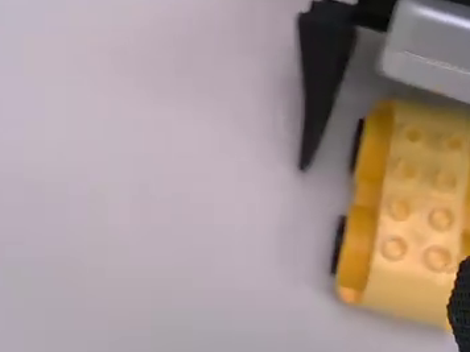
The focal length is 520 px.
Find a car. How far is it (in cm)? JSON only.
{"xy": [417, 208], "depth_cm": 20.7}
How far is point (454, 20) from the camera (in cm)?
15.2
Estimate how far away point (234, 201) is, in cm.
26.1
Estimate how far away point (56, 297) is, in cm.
25.7
